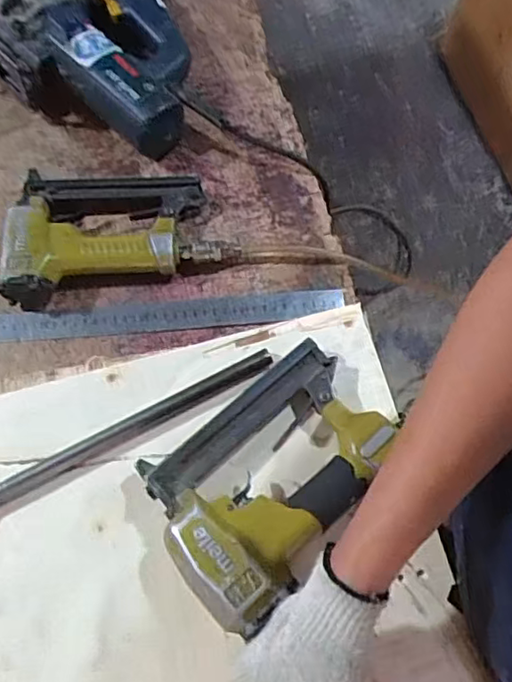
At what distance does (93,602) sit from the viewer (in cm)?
48.6

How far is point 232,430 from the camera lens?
0.506 metres

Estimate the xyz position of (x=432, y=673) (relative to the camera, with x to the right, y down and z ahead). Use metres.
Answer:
(0.137, 0.259, 0.470)

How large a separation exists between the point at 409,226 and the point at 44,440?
1.120 m

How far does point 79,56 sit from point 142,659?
1.836ft

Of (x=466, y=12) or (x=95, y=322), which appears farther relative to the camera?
(x=466, y=12)

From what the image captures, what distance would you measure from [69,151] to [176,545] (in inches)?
17.06

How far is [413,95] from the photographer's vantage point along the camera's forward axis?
1529 millimetres

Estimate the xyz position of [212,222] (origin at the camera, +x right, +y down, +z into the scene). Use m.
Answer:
(-0.045, -0.122, 0.631)

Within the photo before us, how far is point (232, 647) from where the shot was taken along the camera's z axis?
0.457m

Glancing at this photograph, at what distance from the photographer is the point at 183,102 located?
64.6 centimetres

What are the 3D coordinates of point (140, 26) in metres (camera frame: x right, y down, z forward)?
(-0.128, -0.347, 0.684)

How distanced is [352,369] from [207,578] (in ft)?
0.713

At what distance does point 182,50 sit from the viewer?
26.83 inches

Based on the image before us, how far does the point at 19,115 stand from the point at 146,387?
356 mm

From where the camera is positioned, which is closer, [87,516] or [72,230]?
[87,516]

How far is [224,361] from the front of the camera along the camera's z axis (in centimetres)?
54.8

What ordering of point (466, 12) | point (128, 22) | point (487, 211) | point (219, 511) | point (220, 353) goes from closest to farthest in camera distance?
point (219, 511) < point (220, 353) < point (128, 22) < point (466, 12) < point (487, 211)

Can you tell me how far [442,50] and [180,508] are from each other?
1434 millimetres

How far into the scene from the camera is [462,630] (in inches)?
18.57

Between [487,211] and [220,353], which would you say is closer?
[220,353]

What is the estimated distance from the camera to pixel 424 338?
1.352 meters

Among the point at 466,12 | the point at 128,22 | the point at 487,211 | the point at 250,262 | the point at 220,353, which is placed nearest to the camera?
the point at 220,353
